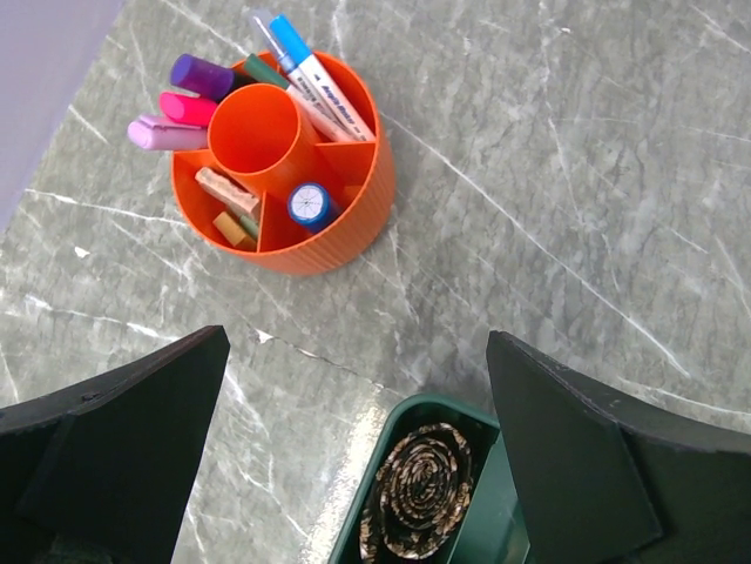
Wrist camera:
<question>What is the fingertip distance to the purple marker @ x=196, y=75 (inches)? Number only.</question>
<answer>9.3</answer>
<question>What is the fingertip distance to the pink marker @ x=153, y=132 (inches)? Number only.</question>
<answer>8.6</answer>
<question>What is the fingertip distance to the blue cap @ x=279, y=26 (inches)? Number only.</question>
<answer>9.6</answer>
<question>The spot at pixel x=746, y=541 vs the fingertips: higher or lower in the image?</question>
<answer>lower</answer>
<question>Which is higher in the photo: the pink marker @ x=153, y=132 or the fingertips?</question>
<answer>the pink marker @ x=153, y=132</answer>
